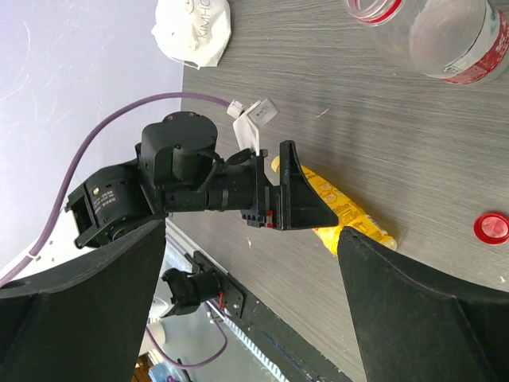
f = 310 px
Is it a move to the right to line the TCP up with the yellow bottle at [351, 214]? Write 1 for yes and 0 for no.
1

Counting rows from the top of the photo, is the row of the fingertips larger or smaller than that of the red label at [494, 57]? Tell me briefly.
The row number is larger for the fingertips.

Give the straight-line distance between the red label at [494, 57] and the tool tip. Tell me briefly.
About 25.3 centimeters.

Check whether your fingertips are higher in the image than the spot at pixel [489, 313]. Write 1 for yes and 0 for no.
1.

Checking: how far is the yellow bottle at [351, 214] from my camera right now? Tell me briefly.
I'd estimate 40.2 centimeters.

